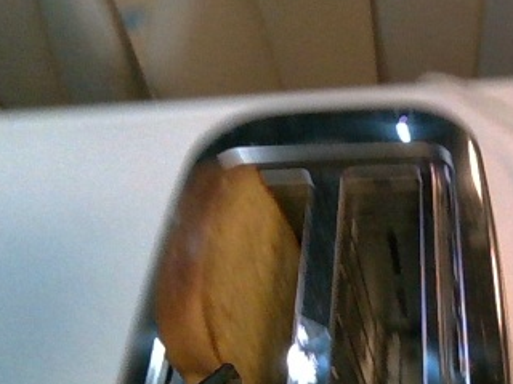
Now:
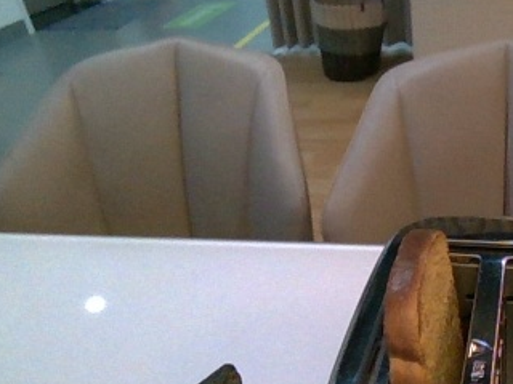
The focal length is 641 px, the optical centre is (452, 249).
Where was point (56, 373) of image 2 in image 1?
out of view
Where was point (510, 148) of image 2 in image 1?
out of view
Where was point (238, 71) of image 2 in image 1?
out of view
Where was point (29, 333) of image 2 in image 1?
out of view
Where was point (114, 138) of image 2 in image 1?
out of view
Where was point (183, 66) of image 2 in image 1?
out of view
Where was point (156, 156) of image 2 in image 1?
out of view
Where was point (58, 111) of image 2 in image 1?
out of view
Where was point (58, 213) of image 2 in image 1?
out of view
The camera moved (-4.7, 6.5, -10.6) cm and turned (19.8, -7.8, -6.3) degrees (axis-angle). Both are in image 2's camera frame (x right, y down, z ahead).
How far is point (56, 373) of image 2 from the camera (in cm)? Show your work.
Same point in image 1: out of view, so can't triangulate
Depth ~ 61.3 cm
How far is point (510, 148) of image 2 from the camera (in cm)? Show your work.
Same point in image 1: out of view, so can't triangulate
Depth ~ 93.8 cm
